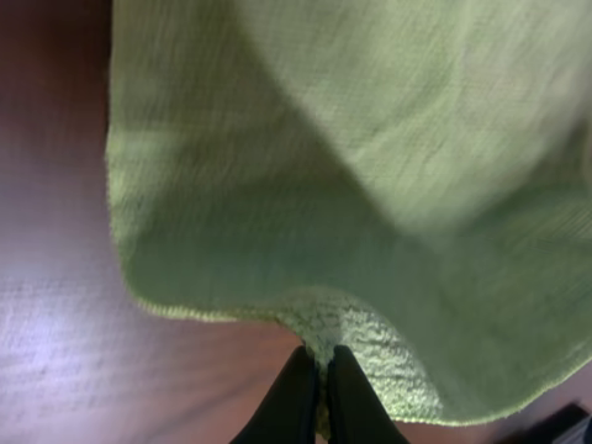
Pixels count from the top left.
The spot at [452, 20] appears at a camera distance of 7 inches.
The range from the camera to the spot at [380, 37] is 6 inches.
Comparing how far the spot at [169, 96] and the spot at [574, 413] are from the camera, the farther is the spot at [574, 413].
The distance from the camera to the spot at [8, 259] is 5 inches.
